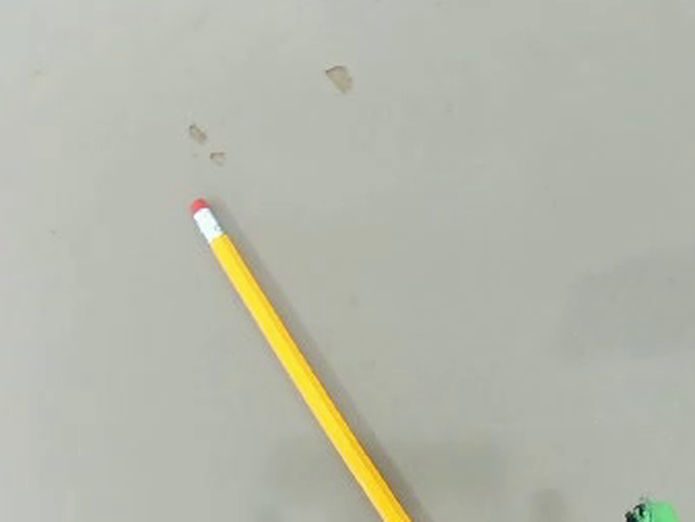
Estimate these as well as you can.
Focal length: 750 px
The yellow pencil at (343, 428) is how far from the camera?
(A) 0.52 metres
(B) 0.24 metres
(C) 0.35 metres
B
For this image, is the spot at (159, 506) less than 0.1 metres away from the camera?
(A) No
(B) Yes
A
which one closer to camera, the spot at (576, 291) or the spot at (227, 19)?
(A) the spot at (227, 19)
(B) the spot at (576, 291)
B
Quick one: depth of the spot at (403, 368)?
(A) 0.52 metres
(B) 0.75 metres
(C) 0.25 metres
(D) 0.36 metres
C
